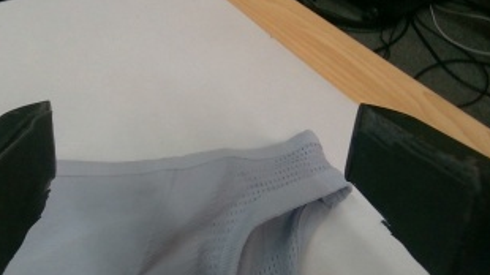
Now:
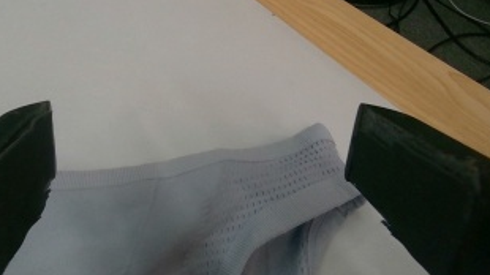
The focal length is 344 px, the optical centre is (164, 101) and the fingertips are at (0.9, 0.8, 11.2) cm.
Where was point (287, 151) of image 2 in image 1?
[281, 151]
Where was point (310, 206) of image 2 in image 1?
[300, 195]
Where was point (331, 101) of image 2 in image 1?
[320, 113]
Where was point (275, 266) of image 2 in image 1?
[270, 247]
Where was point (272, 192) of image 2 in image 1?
[269, 183]
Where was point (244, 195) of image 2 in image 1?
[245, 185]
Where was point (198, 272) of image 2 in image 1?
[206, 247]
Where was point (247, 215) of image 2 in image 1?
[248, 202]
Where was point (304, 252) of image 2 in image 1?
[294, 235]
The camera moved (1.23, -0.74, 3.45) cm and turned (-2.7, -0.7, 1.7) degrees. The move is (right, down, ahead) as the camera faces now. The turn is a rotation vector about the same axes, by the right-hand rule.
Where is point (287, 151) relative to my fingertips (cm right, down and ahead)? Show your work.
In image 1: (281, 151)
Lens distortion: small
Without the rotation = (281, 151) rotated by (2.7, 0.7, -1.7) degrees = (286, 131)
Shift in y = 131 − 151 = -20 px
Pixels from centre = 131 − 101 = 30 px
Depth = (focal length × move down − pixels from centre × move ahead) ÷ shift = (344 × (-0.74) − 30 × 3.45) ÷ (-20) = (-254.56 − 103.5) ÷ (-20) = -358.06 ÷ (-20) = 17.9 cm
Right of the camera = (x − centre x) × depth ÷ focal length = (287 − 164) × 17.9 ÷ 344 = 6.4 cm
Down from the camera = (y − centre y) × depth ÷ focal length = (151 − 101) × 17.9 ÷ 344 = 2.6 cm
From the fingertips = (right, down, depth) − fingertips = (6.4, 2.6, 17.9) − (0.9, 0.8, 11.2) = (5.5, 1.8, 6.7) cm
Between the fingers? no
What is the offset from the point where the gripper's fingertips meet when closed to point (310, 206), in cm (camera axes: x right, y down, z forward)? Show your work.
In image 1: (300, 195)
Lens distortion: small
Without the rotation = (300, 195) rotated by (2.7, 0.7, -1.7) degrees = (306, 174)
Shift in y = 174 − 206 = -32 px
Pixels from centre = 174 − 101 = 73 px
Depth = (focal length × move down − pixels from centre × move ahead) ÷ shift = (344 × (-0.74) − 73 × 3.45) ÷ (-32) = (-254.56 − 251.85) ÷ (-32) = -506.41 ÷ (-32) = 15.8 cm
Right of the camera = (x − centre x) × depth ÷ focal length = (310 − 164) × 15.8 ÷ 344 = 6.7 cm
Down from the camera = (y − centre y) × depth ÷ focal length = (206 − 101) × 15.8 ÷ 344 = 4.8 cm
From the fingertips = (right, down, depth) − fingertips = (6.7, 4.8, 15.8) − (0.9, 0.8, 11.2) = (5.8, 4.0, 4.6) cm
Between the fingers? no
